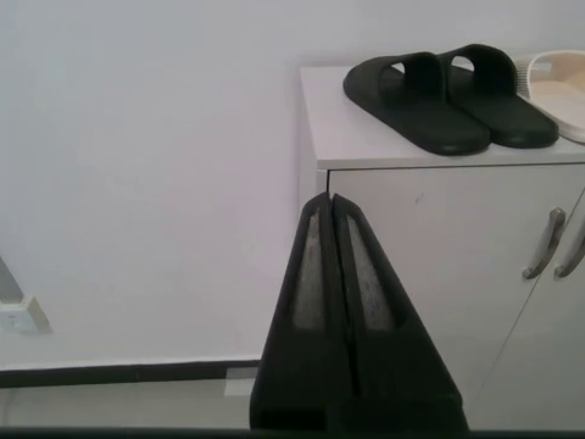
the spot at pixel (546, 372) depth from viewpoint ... 49.6 cm
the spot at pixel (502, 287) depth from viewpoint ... 38.8 cm
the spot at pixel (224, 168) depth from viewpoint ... 56.2 cm
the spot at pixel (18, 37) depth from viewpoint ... 45.4 cm
